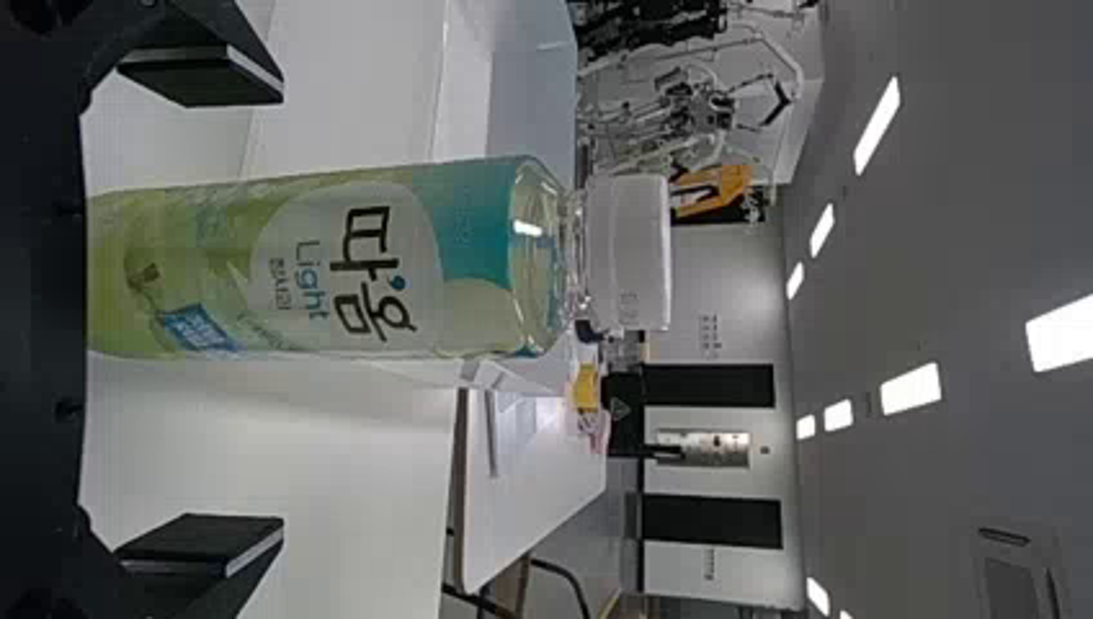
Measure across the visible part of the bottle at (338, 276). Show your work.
Actual size ~ 4.7 cm
Edge pixels: (338, 174), (338, 354)
Apparent size = 354 - 174 = 180 px
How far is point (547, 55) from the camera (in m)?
0.528
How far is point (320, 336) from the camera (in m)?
0.145
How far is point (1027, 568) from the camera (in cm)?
288.8
